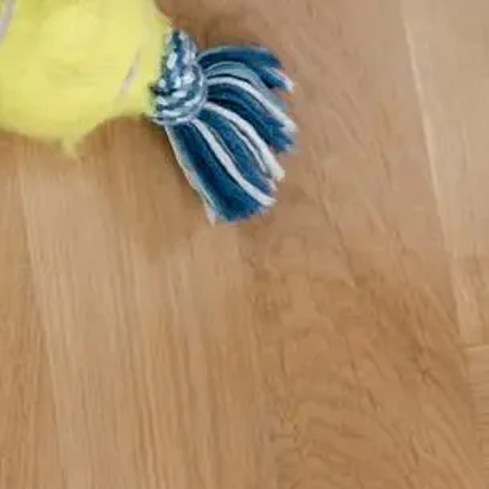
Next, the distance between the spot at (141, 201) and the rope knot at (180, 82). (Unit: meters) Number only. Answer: 0.050
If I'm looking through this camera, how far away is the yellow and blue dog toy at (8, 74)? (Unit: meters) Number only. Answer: 0.832
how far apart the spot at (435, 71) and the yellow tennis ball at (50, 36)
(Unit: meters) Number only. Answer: 0.150
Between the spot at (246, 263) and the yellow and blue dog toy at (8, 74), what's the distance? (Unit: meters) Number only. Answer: 0.108
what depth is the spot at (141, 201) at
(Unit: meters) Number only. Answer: 0.879
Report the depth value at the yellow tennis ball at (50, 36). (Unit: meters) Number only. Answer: 0.822
